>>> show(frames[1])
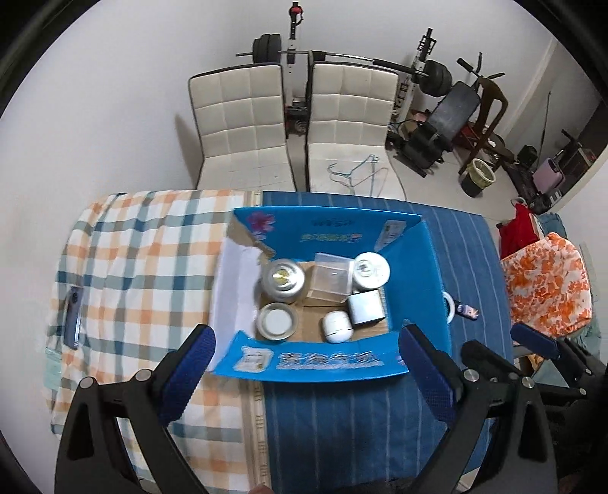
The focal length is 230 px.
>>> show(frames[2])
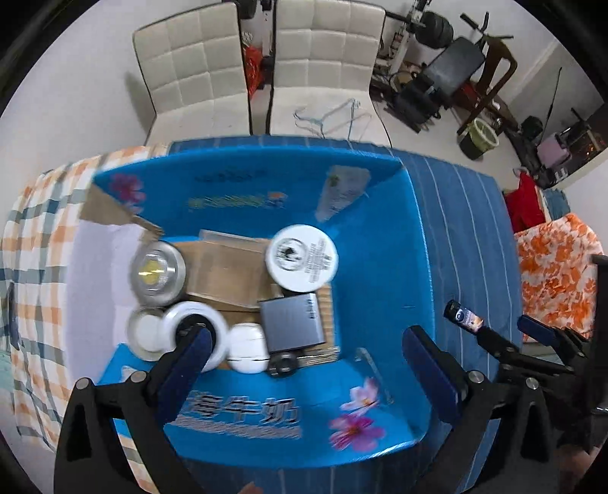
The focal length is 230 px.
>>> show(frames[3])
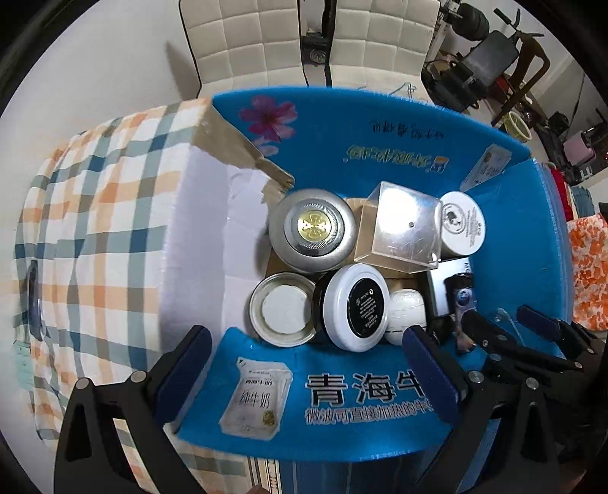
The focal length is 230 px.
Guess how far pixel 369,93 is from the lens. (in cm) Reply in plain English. The depth is 14.1cm.
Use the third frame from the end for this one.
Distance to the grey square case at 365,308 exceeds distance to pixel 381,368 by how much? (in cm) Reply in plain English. by 9.1cm
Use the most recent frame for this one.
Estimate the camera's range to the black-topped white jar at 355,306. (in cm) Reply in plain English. The camera is 17.3cm from the black-topped white jar at 355,306.
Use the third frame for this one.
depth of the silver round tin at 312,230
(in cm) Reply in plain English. Looks like 17.3cm.
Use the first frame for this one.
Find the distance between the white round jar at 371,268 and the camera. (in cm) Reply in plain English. About 39.5cm.
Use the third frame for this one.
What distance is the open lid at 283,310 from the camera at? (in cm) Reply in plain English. 19.3cm from the camera.
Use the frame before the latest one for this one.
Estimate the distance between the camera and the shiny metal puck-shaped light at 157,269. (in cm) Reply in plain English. Depth: 19.5cm.
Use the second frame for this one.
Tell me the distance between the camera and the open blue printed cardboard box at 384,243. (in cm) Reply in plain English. The camera is 20.3cm from the open blue printed cardboard box at 384,243.
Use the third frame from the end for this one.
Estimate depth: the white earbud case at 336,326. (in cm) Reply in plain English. Roughly 37.3cm.
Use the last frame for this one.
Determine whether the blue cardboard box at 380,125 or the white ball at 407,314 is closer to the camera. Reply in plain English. That's the blue cardboard box.
